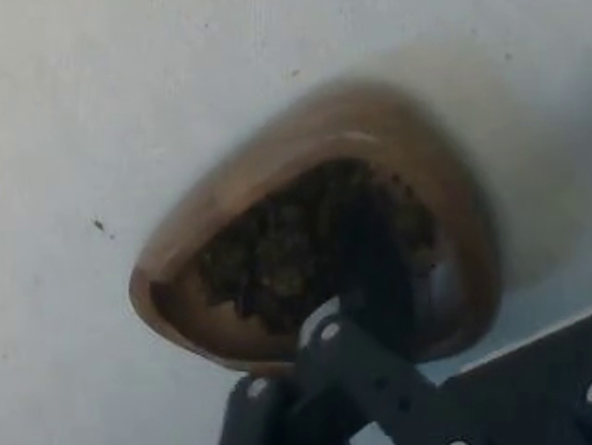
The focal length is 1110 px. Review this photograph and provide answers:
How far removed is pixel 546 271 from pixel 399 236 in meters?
0.046

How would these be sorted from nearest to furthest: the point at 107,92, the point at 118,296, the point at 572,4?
the point at 572,4 < the point at 107,92 < the point at 118,296

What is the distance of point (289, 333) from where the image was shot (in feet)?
0.992

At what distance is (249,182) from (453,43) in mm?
58

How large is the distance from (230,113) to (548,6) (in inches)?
3.18

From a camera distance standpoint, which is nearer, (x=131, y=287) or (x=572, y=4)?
(x=572, y=4)

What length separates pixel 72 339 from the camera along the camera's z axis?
0.335 metres

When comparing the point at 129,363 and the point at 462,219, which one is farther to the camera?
the point at 129,363

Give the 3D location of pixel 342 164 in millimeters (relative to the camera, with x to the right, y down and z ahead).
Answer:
(11, -14, 270)

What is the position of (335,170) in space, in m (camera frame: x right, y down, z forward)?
(0.010, -0.013, 0.272)

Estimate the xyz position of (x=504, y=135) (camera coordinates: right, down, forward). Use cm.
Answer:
(5.1, -2.2, 27.5)

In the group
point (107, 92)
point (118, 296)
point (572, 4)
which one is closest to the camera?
point (572, 4)

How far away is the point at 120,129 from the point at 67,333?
7.5 centimetres

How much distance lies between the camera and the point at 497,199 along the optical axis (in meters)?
0.287

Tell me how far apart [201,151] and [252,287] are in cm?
3.7

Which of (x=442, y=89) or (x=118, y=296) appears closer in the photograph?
(x=442, y=89)

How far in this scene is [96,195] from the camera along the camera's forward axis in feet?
0.993

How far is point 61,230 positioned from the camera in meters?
0.311

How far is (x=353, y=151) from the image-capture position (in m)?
0.261

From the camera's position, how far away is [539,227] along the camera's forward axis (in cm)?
29.0

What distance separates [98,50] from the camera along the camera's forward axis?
0.908 ft

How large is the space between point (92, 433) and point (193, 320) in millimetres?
82

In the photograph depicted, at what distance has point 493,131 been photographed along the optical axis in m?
0.275
